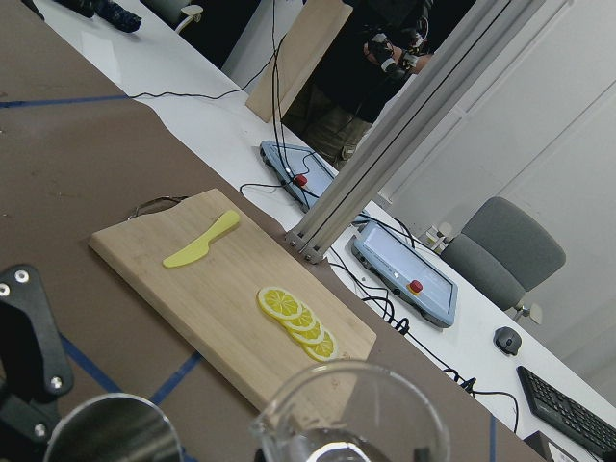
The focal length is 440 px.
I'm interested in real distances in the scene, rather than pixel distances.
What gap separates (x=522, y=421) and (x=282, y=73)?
106.6 cm

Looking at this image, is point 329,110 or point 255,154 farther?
point 329,110

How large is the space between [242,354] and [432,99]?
39.3 cm

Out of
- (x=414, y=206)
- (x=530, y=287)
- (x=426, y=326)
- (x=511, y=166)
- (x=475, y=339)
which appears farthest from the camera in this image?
(x=414, y=206)

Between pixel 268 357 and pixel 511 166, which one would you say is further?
pixel 511 166

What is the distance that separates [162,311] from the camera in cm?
46.6

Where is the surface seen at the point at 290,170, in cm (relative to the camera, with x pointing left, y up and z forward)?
(4.7, 14.4, 109.5)

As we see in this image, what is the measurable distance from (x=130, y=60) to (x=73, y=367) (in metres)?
0.945

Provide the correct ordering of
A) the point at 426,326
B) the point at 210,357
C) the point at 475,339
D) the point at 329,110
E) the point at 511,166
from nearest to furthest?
the point at 210,357, the point at 426,326, the point at 475,339, the point at 329,110, the point at 511,166

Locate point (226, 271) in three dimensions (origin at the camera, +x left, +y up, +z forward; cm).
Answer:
(10.3, -5.3, 55.5)

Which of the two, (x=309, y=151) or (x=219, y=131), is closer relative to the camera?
(x=219, y=131)

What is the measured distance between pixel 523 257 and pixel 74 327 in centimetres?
205.9

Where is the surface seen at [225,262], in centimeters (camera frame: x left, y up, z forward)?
(10.6, -4.2, 56.7)

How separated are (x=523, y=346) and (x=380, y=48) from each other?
3.135ft

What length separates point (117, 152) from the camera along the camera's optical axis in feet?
2.071

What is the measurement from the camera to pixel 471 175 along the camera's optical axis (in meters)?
2.451

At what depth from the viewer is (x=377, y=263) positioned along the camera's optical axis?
1033 millimetres

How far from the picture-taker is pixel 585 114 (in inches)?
85.38

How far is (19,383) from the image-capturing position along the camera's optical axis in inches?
7.23

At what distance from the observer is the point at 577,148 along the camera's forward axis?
2231mm

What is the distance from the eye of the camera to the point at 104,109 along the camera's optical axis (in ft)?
2.257

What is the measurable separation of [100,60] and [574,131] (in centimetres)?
215.8

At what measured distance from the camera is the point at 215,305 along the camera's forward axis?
1.651 feet
